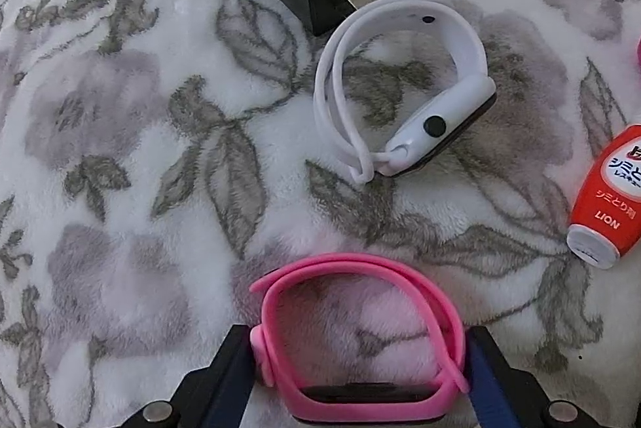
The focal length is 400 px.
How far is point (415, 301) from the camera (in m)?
0.110
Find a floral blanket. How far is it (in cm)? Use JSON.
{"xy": [82, 151], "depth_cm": 13.0}
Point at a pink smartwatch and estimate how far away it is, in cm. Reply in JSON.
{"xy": [351, 402], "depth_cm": 10.2}
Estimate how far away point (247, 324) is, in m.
0.120
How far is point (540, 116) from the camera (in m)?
0.132
